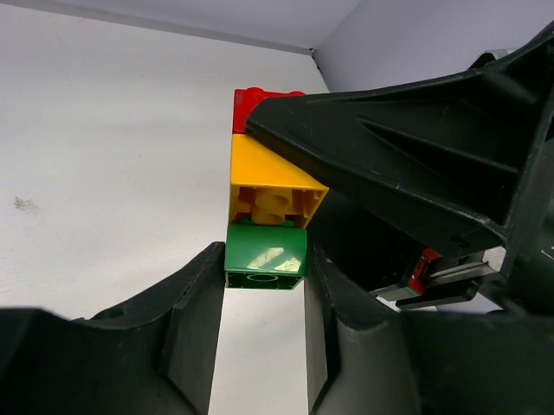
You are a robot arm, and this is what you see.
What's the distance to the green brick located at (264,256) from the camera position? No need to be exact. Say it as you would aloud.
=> One hundred twenty-seven millimetres.
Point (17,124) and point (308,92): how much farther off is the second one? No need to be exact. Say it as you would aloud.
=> Three hundred sixty-three millimetres.
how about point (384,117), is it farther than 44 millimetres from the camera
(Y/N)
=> Y.
